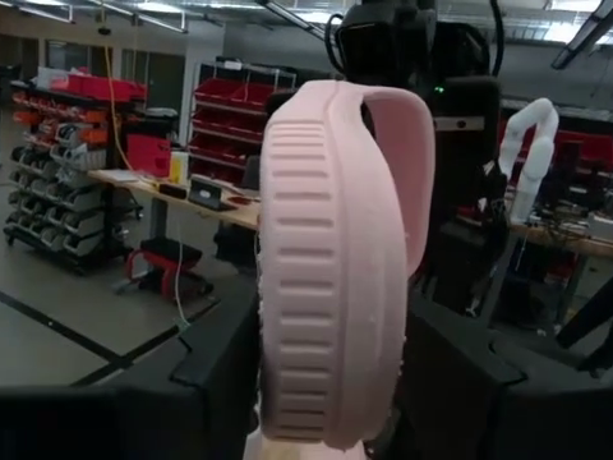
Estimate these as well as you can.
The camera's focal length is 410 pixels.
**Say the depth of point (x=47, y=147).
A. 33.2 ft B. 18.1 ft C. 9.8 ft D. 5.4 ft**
C

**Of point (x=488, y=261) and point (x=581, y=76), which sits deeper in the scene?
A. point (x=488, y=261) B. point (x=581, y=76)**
B

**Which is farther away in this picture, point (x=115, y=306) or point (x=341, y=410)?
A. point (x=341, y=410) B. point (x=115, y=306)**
B

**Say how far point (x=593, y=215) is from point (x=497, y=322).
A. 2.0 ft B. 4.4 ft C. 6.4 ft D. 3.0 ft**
D

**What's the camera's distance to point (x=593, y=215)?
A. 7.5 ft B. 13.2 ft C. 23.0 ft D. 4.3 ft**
A

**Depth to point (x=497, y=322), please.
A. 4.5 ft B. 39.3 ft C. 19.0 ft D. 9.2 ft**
D

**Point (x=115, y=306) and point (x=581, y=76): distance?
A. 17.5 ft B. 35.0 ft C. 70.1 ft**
A

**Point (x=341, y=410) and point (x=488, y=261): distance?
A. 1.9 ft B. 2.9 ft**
A

